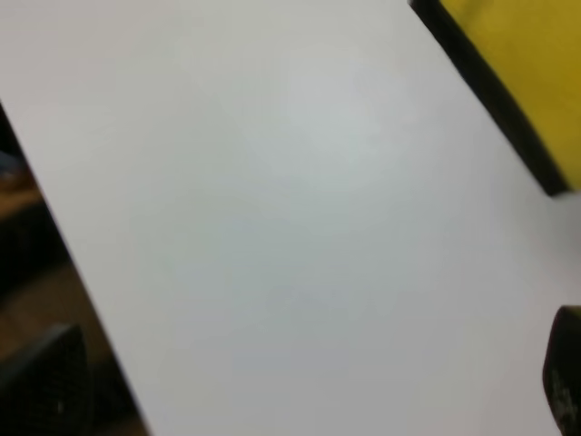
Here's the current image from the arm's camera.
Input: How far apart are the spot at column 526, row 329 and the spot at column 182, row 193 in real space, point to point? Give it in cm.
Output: 17.7cm
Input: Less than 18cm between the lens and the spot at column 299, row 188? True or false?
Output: false
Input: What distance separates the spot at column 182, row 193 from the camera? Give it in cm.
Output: 29.4cm
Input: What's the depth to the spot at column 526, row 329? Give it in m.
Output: 0.221m
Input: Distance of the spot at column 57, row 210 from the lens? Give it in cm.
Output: 34.0cm
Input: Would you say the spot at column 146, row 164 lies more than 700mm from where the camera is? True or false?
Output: false
